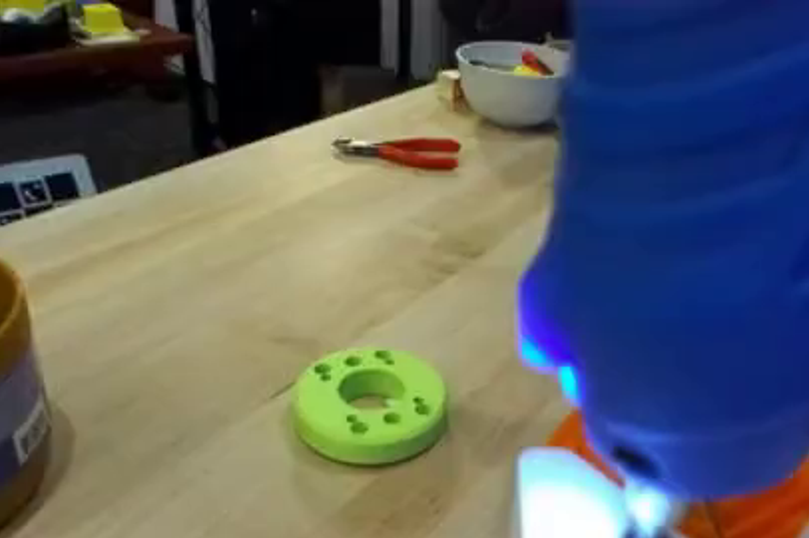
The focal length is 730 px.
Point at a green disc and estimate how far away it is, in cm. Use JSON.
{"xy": [367, 407], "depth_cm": 43.1}
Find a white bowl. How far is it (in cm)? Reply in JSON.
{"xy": [515, 100], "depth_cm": 83.7}
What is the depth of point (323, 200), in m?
0.67
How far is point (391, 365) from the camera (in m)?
0.44
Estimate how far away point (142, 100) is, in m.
3.72
